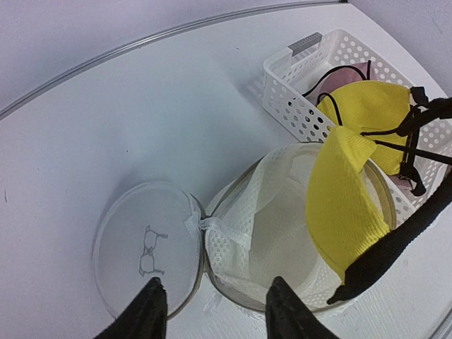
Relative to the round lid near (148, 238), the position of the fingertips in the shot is lower.
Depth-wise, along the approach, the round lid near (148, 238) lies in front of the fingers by 0.15 meters.
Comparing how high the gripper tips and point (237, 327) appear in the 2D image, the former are higher.
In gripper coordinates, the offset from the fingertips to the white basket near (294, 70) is 0.11 meters right, 0.07 meters up and 0.30 meters forward.
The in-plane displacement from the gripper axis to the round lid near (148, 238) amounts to 0.08 meters left and 0.11 meters down.
